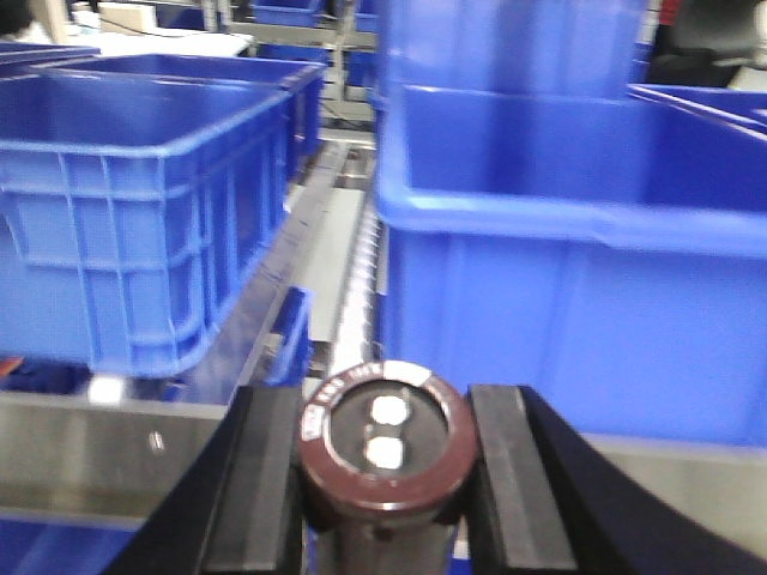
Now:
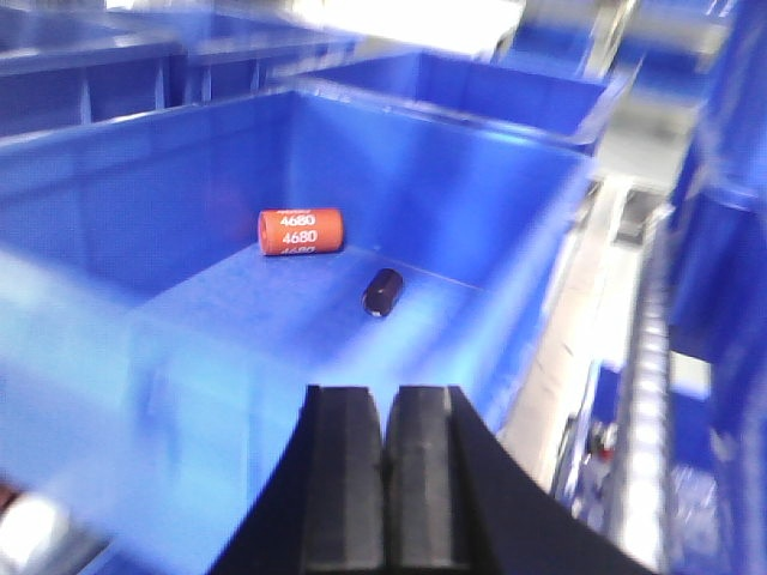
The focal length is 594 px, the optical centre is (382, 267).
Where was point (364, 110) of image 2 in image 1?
[112, 82]
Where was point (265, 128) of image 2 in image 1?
[26, 104]
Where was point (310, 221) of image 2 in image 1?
hidden
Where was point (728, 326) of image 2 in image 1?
hidden
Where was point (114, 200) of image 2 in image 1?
out of view
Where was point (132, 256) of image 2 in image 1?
out of view
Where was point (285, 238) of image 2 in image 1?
hidden
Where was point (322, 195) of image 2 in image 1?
hidden
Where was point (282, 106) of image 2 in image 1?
[38, 86]
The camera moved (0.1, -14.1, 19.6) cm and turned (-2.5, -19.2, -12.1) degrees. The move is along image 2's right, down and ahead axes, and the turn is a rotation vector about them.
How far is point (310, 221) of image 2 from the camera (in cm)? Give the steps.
In image 1: hidden, so can't triangulate
Depth ≈ 59.7 cm
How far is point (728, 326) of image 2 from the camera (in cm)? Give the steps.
In image 1: hidden, so can't triangulate
Depth ≈ 44.5 cm
